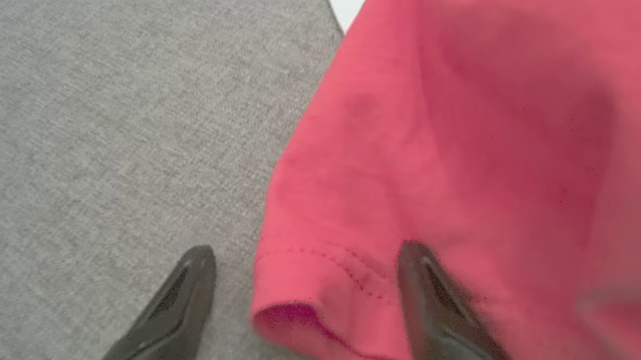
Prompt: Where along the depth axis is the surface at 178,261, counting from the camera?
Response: 100 millimeters

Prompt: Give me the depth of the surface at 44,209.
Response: 110 millimeters

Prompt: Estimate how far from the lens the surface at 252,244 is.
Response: 102 millimeters

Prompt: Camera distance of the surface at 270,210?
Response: 98 millimeters

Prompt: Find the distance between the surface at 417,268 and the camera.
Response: 93 millimeters

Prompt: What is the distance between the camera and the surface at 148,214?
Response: 108 millimeters

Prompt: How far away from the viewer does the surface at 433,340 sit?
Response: 79 millimeters

